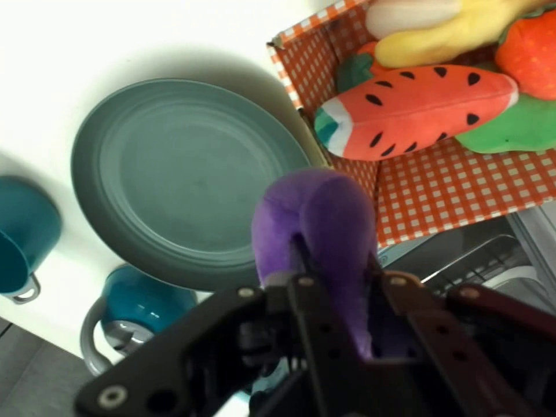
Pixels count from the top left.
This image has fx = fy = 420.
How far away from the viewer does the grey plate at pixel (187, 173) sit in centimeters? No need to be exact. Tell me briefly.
It's roughly 44 cm from the lens.
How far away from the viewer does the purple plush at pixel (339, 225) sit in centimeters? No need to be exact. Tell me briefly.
It's roughly 16 cm from the lens.
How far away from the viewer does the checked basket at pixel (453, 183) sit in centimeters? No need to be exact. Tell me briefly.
It's roughly 34 cm from the lens.
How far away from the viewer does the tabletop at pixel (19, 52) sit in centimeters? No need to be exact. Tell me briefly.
It's roughly 38 cm from the lens.
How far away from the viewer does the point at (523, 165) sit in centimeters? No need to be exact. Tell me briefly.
It's roughly 32 cm from the lens.
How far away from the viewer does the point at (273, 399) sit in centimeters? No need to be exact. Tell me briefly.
It's roughly 9 cm from the lens.
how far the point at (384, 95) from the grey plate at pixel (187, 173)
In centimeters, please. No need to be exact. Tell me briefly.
My estimate is 25 cm.
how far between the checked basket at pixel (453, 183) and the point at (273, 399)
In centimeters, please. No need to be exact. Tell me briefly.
Around 29 cm.
